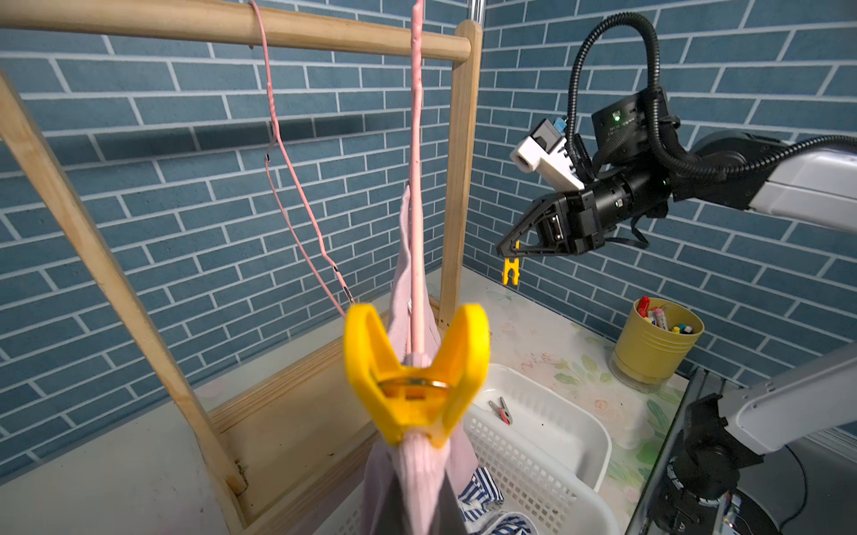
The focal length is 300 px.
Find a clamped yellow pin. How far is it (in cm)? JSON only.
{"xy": [444, 385], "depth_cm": 7.6}
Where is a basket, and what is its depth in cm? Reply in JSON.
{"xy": [546, 493], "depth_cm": 42.6}
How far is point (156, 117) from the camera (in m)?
0.463
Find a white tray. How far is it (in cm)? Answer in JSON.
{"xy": [549, 420], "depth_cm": 57.1}
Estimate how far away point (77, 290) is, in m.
0.480
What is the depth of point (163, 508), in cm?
45.0
